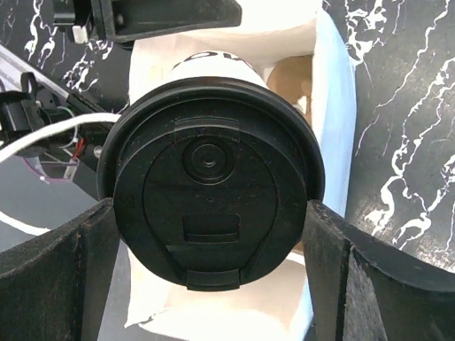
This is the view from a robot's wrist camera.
required jaw opening for the black lid (meters) ... 0.078
camera range to the black lid (meters) ... 0.132
